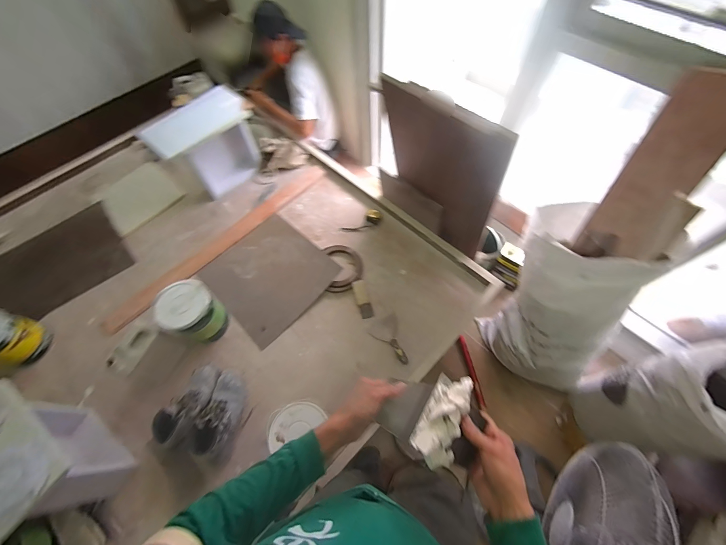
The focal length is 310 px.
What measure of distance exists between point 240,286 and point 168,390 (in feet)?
1.566

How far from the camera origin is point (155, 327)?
3.337 feet

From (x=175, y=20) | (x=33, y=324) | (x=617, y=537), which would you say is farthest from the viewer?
(x=175, y=20)

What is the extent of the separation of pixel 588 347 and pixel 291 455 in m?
1.174

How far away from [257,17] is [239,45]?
86.9 centimetres

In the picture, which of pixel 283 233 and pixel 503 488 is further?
pixel 283 233

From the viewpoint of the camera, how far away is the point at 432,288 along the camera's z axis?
1.312 metres

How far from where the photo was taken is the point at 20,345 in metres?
1.143

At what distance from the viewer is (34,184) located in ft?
5.920

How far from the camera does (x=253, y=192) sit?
5.081 feet

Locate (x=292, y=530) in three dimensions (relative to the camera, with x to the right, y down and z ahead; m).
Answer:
(-0.087, 0.321, 0.382)

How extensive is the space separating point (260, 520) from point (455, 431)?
0.938 feet

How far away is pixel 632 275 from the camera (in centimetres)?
90.3

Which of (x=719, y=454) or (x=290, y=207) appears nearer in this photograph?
(x=719, y=454)

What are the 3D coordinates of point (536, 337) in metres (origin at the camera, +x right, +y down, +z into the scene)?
(0.652, 0.245, 1.153)

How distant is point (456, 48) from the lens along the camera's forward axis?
2.342 metres

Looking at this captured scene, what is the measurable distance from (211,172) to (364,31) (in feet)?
3.247

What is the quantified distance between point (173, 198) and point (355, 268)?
103.2cm

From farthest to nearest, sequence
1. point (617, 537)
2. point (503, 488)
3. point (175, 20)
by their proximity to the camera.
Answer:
1. point (175, 20)
2. point (617, 537)
3. point (503, 488)

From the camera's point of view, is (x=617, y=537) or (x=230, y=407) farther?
(x=230, y=407)

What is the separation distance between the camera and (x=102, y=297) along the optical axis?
4.353ft

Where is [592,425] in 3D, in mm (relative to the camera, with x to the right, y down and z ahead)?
(904, 603, 1212)

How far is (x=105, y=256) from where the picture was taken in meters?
1.500
